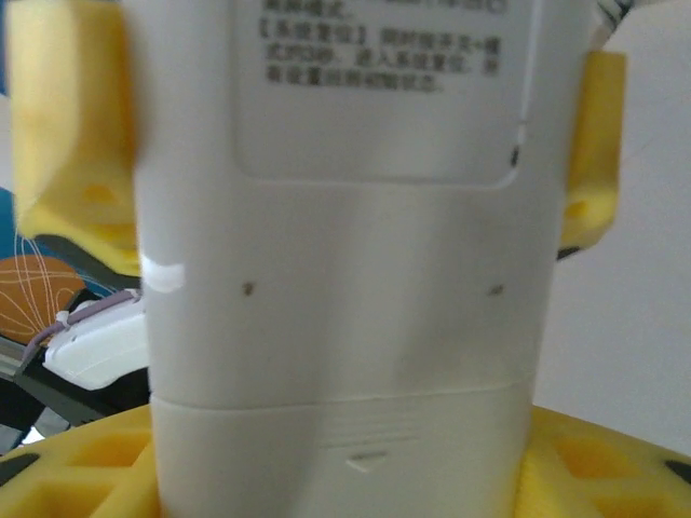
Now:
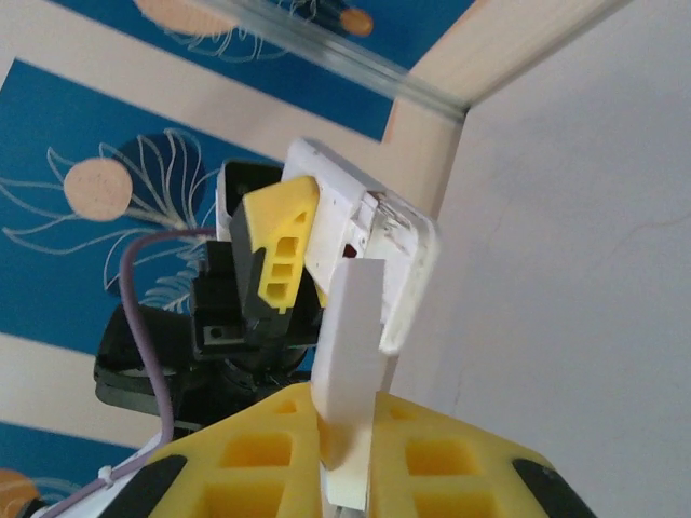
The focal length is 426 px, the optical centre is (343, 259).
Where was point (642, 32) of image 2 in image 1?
out of view
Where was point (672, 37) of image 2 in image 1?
out of view
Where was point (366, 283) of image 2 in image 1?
moved
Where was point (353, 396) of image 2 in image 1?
moved
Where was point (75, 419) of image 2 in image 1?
hidden
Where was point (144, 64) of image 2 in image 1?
out of view
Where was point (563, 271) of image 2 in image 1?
[688, 247]
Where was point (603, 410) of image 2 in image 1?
[676, 403]
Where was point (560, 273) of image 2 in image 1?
[684, 248]
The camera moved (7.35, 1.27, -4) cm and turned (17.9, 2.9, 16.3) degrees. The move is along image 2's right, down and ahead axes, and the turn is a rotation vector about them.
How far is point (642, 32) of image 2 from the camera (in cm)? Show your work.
Match in image 1: out of view, so can't triangulate
Estimated depth ≈ 45.8 cm
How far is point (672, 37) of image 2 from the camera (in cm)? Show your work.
Match in image 1: out of view, so can't triangulate
Estimated depth ≈ 42.0 cm
